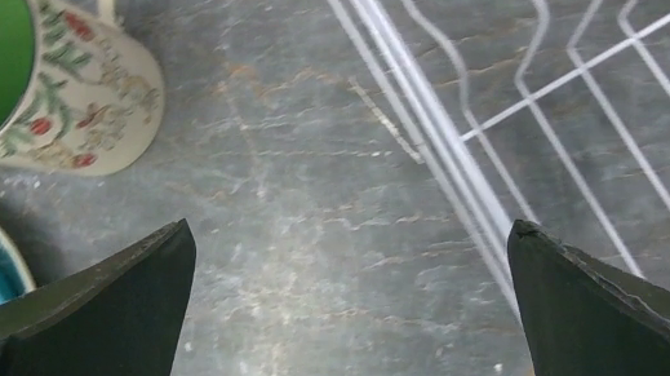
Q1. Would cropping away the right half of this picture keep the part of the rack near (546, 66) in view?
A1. No

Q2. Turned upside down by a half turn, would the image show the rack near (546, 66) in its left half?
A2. Yes

